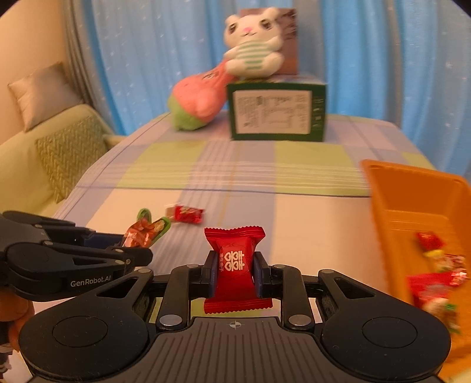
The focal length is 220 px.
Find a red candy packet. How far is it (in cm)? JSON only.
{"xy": [234, 245], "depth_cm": 13.8}
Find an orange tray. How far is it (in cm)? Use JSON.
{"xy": [412, 200], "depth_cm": 24.8}
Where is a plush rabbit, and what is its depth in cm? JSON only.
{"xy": [252, 37], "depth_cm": 35.6}
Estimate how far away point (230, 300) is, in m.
0.126
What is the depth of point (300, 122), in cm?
41.6
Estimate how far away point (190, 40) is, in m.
0.666
